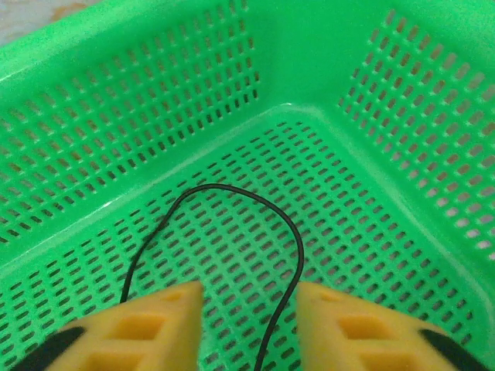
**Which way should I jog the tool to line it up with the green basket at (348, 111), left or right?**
Right.

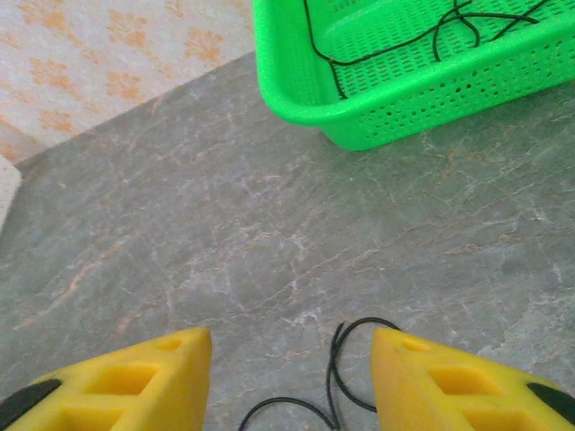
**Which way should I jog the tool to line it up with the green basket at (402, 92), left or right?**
Right.

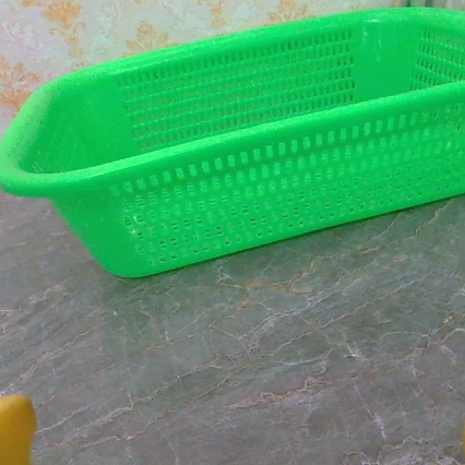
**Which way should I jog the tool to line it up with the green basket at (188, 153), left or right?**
Left.

